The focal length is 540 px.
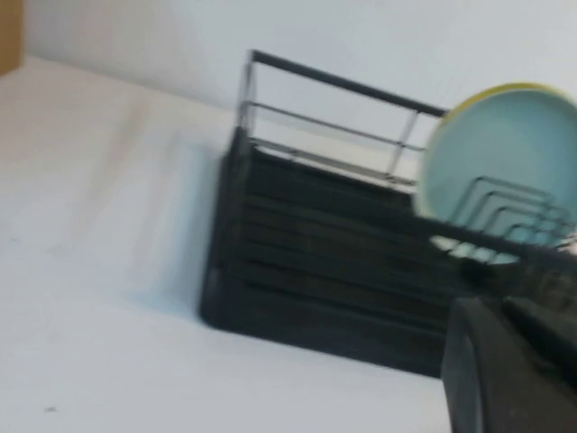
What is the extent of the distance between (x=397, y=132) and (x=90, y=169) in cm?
42.5

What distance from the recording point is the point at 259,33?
2.253 ft

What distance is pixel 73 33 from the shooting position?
67.2 centimetres

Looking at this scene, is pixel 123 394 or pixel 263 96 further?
pixel 263 96

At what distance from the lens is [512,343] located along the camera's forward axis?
92 millimetres

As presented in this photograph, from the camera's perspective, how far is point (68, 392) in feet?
1.089

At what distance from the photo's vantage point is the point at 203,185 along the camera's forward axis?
1.909 feet

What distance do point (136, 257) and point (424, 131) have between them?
46.5cm

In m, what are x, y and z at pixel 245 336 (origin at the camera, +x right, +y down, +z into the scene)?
(-0.028, 0.084, 0.407)

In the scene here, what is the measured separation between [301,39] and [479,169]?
0.298 m

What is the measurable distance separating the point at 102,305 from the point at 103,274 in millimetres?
35

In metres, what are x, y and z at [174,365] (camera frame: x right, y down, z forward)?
(-0.073, 0.096, 0.369)

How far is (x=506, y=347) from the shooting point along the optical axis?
9.0cm

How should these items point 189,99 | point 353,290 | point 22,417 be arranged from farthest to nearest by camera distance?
point 189,99 > point 353,290 > point 22,417

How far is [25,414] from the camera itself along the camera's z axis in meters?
0.313

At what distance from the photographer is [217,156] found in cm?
65.0

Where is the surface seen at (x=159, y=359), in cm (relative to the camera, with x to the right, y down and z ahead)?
(-8.3, 9.2, 37.0)

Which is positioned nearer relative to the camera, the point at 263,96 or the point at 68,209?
the point at 68,209

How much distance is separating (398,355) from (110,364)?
0.206m

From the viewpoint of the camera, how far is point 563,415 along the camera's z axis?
0.230 ft

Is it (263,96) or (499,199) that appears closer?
(499,199)

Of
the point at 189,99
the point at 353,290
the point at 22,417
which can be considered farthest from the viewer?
the point at 189,99

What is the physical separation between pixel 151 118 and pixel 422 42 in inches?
14.22
